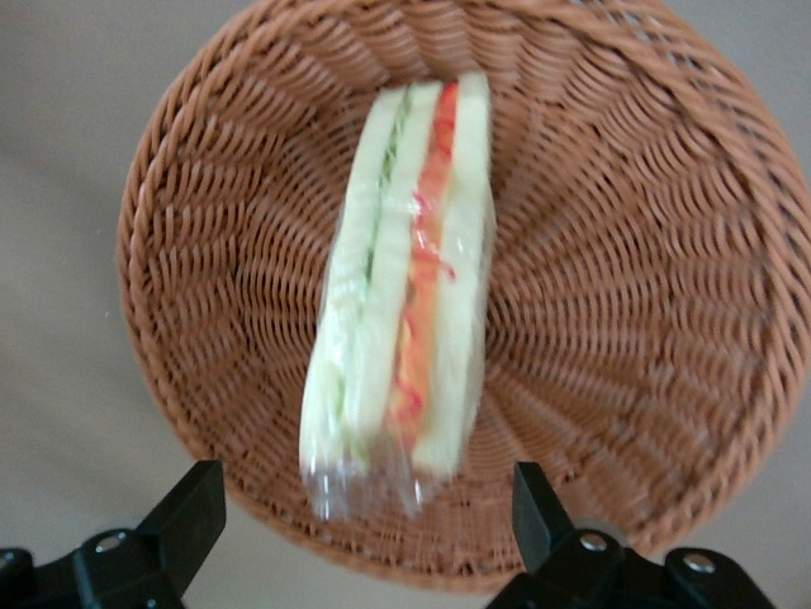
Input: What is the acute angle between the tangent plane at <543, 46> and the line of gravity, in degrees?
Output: ~25°
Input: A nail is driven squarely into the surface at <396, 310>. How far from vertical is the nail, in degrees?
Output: ~42°
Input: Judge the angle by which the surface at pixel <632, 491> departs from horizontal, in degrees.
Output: ~63°
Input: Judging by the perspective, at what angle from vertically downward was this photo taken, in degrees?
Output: ~24°
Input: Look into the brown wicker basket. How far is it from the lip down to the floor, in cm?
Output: ~4.5 cm
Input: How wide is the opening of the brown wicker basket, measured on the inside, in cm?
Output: ~27.6 cm
